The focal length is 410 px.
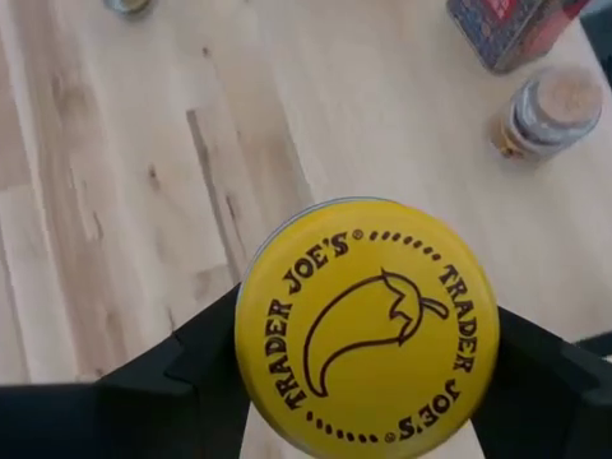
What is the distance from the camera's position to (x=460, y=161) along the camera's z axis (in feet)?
0.83

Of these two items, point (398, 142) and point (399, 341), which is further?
point (398, 142)

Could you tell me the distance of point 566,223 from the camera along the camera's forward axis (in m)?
0.24

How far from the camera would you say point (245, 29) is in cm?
44.4

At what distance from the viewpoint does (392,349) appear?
0.07 meters

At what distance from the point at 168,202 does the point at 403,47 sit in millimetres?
271

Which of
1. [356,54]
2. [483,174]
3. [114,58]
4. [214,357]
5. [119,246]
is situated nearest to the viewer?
[214,357]

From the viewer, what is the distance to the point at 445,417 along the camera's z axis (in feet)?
0.24

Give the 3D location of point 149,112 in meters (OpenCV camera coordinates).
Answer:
(-0.165, -0.123, 0.441)

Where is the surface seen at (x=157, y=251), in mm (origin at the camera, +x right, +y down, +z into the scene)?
(-149, 22, 417)

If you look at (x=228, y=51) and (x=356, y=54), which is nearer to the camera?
(x=356, y=54)

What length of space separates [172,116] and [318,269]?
0.41 meters

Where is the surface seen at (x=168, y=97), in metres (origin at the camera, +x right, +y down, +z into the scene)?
(-0.145, -0.140, 0.441)

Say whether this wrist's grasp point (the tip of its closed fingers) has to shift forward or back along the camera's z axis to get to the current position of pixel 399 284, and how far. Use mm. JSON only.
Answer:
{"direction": "back", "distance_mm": 36}

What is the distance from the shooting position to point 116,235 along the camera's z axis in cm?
42.4

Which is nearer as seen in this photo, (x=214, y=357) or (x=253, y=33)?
(x=214, y=357)

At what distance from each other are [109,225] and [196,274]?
0.11 meters

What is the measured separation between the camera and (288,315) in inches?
2.86

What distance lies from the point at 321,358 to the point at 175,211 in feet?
1.24

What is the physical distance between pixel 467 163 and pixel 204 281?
0.27m

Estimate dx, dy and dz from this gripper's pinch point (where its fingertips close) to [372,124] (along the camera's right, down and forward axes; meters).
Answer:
(0.029, -0.086, 0.153)

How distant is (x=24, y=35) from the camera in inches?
18.54

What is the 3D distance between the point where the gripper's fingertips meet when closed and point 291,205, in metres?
0.30

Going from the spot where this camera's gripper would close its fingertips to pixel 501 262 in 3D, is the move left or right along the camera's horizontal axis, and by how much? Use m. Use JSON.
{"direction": "right", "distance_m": 0.103}

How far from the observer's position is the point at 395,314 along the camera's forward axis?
72 mm

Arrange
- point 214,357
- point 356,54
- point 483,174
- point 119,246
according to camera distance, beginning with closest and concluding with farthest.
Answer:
point 214,357, point 483,174, point 356,54, point 119,246
